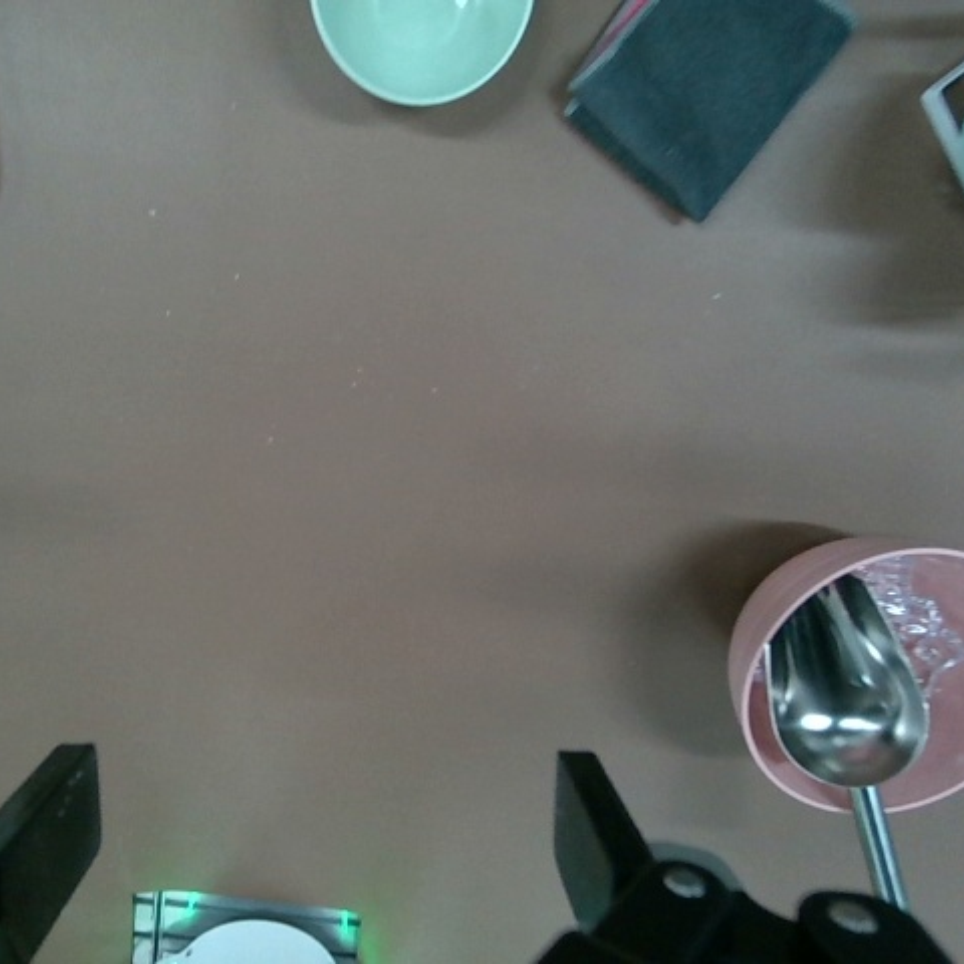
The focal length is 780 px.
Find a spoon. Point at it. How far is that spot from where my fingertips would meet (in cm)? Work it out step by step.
Where the fingertips would meet: pixel (333, 768), depth ≈ 16.4 cm
Spoon: pixel (850, 711), depth ≈ 53.1 cm
Forward = object depth - fingertip depth = 53.1 - 16.4 = 36.7 cm
Right of the fingertips ≈ 33.1 cm
Down from the fingertips ≈ 9.6 cm
Distance = √(forward² + right² + down²) = √(36.7² + 33.1² + 9.6²) = 50.3 cm
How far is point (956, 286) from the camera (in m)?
0.51
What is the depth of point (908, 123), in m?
0.48
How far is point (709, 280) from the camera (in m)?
0.51
